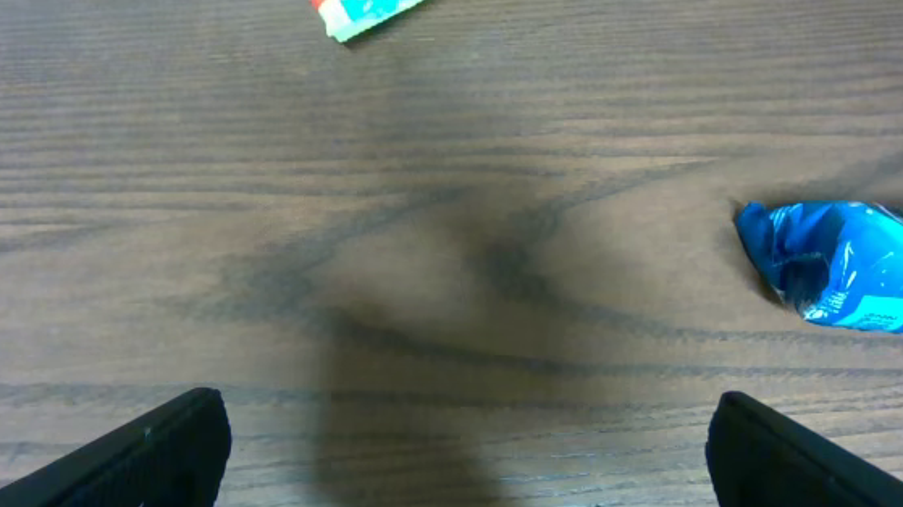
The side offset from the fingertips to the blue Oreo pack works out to 129 millimeters right.
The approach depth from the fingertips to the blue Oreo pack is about 72 millimeters.
